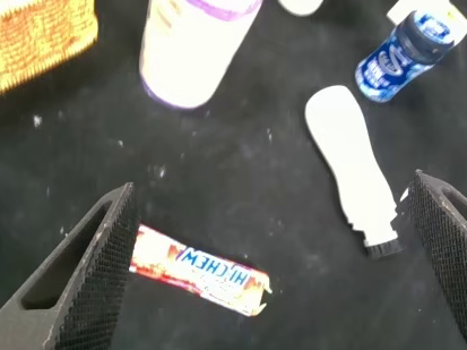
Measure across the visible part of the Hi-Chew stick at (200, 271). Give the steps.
Physical span ≈ 2.7 cm
Edges: (192, 292), (207, 254)
Span in the image = sqrt((207 - 192)^2 + (292 - 254)^2) = 41 px
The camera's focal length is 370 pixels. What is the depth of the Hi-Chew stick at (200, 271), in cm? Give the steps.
Distance from the camera = focal length * physical span / span in the image = 370 * 2.7 / 41 = 24.4 cm
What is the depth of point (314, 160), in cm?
32.3
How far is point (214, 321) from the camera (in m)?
0.25
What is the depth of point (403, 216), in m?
0.34
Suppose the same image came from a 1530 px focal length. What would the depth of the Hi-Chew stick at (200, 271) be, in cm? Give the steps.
Distance from the camera = focal length * physical span / span in the image = 1530 * 2.7 / 41 = 100.8 cm
